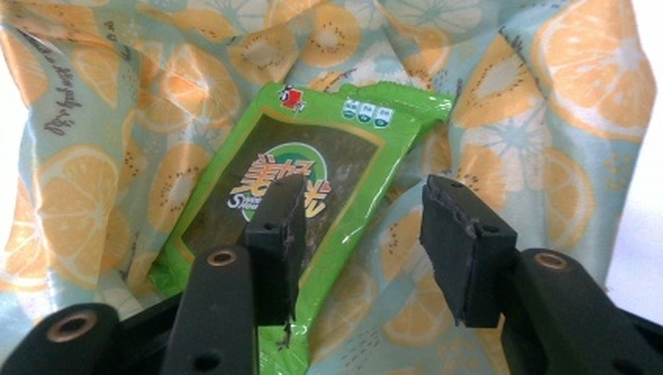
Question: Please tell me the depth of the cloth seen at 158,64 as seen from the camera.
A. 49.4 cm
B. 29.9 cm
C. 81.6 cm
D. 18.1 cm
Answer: D.

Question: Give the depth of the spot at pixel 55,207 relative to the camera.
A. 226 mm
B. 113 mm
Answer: B.

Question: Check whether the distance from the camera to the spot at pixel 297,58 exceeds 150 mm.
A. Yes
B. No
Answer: A.

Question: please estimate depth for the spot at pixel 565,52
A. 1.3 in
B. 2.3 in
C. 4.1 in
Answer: C.

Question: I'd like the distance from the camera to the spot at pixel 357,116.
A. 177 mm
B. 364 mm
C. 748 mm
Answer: A.

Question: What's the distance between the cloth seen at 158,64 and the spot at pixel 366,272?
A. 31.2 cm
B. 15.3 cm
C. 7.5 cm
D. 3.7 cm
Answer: B.

